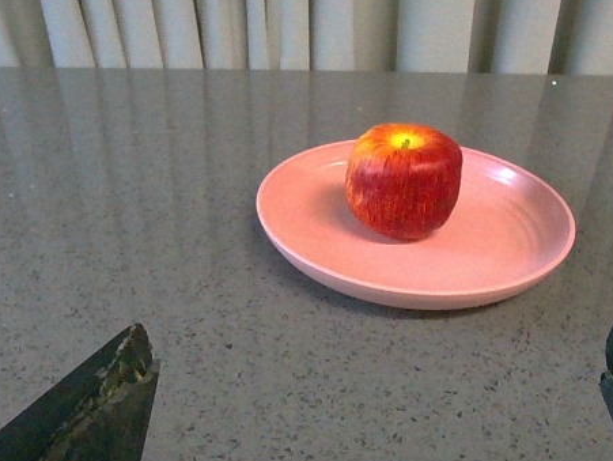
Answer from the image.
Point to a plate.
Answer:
<511, 252>
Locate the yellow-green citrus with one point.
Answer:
I can't tell, because I don't see any yellow-green citrus.
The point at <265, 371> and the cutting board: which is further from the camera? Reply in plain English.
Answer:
I can't find the cutting board in this picture.
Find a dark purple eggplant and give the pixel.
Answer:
I can't see the dark purple eggplant here.
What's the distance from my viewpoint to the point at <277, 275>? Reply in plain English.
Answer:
The depth of the point at <277, 275> is 0.321 m.
